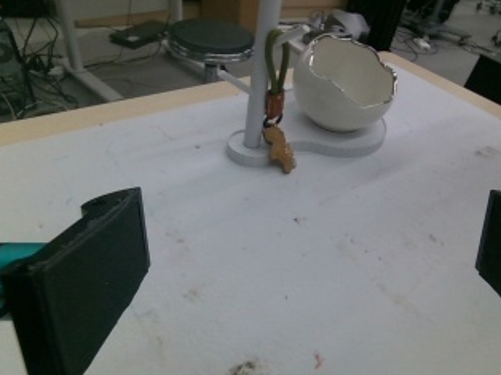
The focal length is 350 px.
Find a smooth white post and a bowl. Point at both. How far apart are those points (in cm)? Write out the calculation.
Smooth white post: pixel (264, 24), depth: about 32.4 cm
Bowl: pixel (343, 77), depth: about 48.9 cm
Difference across the image: about 10.6 cm
Depth difference = 48.9 - 32.4 = 16.5 cm
Distance = sqrt(difference across the image^2 + depth difference^2) = sqrt(10.6^2 + 16.5^2) = 19.6 cm
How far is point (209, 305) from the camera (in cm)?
27.1
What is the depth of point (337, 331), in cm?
27.1
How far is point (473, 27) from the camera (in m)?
3.643
